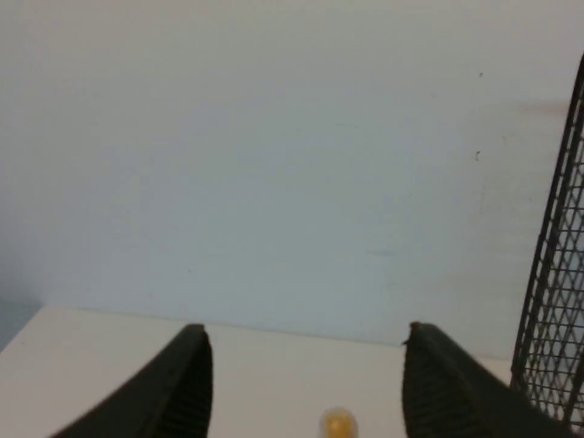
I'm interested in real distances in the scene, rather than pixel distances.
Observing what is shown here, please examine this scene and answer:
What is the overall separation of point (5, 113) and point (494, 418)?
39.1 cm

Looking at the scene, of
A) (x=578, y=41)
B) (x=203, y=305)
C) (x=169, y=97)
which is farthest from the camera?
(x=203, y=305)

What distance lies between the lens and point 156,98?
35.4cm

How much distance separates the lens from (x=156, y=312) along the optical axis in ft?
1.52

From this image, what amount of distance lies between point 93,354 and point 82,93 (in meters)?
0.20

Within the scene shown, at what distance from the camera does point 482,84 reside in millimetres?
312

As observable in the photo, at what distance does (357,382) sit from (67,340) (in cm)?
23.7

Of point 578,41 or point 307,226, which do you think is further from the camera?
point 307,226

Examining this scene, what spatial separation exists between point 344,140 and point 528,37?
117mm

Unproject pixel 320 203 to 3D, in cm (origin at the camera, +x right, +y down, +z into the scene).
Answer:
(2.0, -1.1, 37.6)

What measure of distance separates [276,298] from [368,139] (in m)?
0.16

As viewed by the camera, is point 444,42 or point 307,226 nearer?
point 444,42

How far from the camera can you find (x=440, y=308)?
40.8 centimetres

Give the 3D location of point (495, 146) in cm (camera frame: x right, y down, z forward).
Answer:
(12.3, -4.4, 33.2)

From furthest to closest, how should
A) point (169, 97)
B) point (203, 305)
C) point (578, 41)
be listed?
point (203, 305) > point (169, 97) > point (578, 41)

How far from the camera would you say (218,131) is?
14.16 inches

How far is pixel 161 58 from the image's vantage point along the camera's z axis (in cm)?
33.8

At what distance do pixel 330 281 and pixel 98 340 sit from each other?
0.644 ft

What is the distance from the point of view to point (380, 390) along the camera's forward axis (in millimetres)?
399

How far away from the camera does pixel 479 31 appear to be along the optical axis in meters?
0.30

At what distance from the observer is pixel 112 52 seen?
1.124 feet

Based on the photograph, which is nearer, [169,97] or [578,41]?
[578,41]

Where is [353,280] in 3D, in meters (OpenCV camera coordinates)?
(0.046, 0.046, 0.409)
